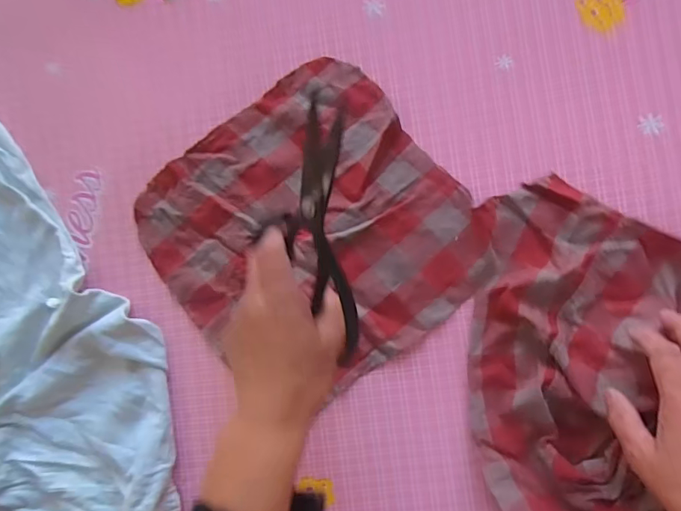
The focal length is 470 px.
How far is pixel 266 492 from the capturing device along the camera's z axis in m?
0.298

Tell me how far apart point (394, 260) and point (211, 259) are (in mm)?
176

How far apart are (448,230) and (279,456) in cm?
25.0

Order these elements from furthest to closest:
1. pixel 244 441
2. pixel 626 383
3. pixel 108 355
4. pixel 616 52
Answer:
1. pixel 616 52
2. pixel 108 355
3. pixel 626 383
4. pixel 244 441

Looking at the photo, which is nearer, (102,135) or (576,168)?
(102,135)

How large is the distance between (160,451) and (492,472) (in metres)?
0.297

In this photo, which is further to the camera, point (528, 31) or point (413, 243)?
point (528, 31)

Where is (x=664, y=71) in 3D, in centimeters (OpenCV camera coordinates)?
(38.6, -21.9, 56.2)

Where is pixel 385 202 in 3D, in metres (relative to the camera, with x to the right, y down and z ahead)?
(0.043, -0.050, 0.447)

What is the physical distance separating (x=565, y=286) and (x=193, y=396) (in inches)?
14.21

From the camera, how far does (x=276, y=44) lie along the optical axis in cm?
46.5

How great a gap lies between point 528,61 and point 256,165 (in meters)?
0.369

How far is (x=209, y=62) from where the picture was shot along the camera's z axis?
470 millimetres

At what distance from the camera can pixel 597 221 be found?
0.424 meters

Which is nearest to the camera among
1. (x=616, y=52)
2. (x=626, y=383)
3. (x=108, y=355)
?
(x=626, y=383)

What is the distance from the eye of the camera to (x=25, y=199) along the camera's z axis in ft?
1.573

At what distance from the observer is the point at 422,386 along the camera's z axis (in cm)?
43.9

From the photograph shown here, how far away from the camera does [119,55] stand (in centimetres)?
48.5

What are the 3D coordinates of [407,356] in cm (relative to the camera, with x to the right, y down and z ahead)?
(6.2, 9.4, 44.0)

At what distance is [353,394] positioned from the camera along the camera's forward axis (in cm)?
44.5

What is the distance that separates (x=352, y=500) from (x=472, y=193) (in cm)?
30.8

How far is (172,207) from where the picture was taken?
46.4 cm

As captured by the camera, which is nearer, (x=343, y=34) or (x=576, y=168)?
(x=343, y=34)
